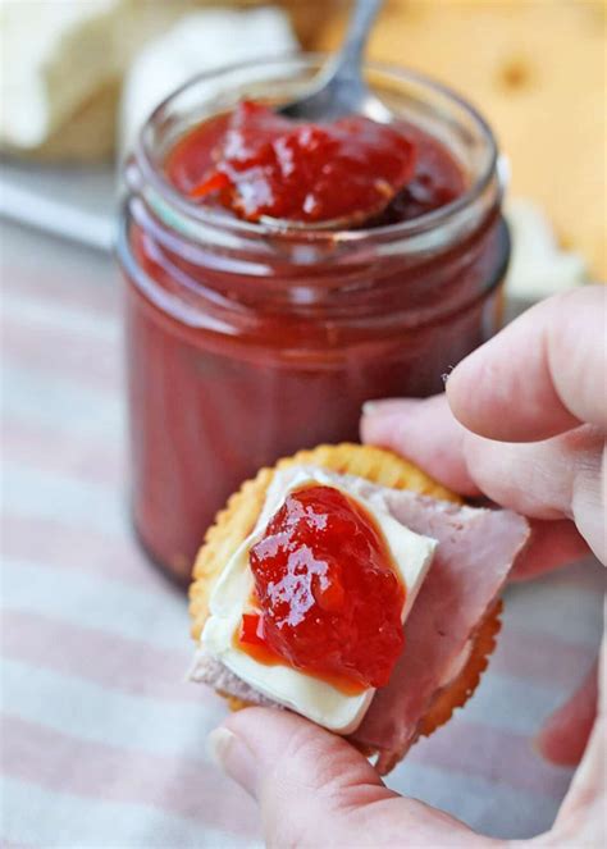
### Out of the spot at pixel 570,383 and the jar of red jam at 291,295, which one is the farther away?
The jar of red jam at 291,295

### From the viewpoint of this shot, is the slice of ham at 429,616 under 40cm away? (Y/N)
Y

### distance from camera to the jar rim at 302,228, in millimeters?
~284mm

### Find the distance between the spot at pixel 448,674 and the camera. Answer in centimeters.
~26.4cm

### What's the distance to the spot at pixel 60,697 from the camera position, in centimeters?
~32.4cm

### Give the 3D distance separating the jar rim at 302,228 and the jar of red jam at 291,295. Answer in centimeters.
~1.2cm

